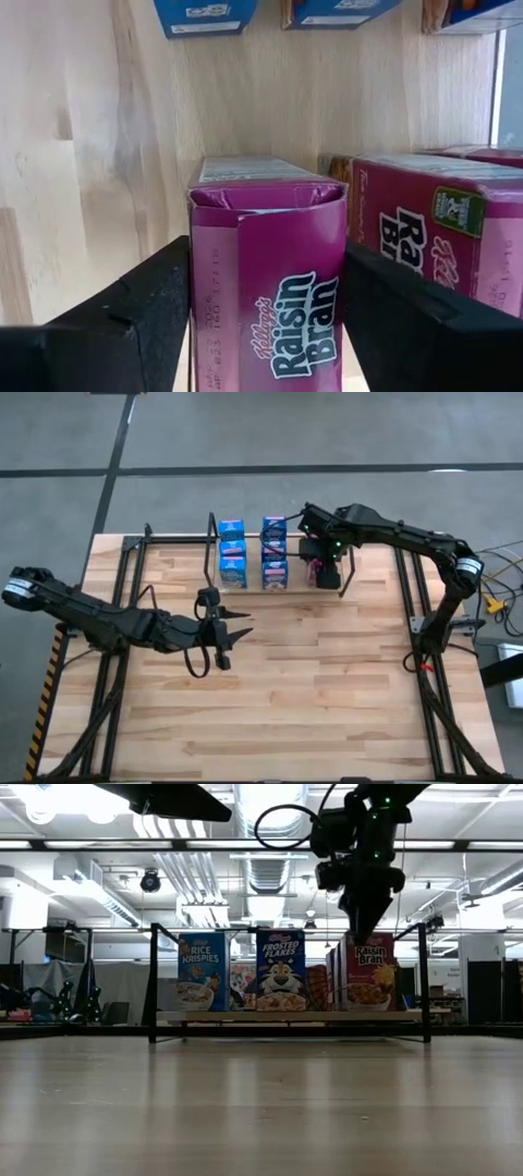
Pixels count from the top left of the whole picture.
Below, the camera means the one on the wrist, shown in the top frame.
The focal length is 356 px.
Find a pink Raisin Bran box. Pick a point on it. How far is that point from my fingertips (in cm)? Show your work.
Where the fingertips would meet: pixel (270, 254), depth ≈ 10.9 cm
Pink Raisin Bran box: pixel (265, 284), depth ≈ 8.9 cm
Forward = object depth − fingertip depth = 8.9 − 10.9 = -2.0 cm
Right of the fingertips ≈ -0.3 cm
Down from the fingertips ≈ 0.4 cm
Total distance = √(forward² + right² + down²) = √((-2.0)² + (-0.3)² + 0.4²) = 2.1 cm
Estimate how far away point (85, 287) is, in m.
0.254
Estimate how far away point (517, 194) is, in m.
0.095
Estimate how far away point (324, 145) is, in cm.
21.1
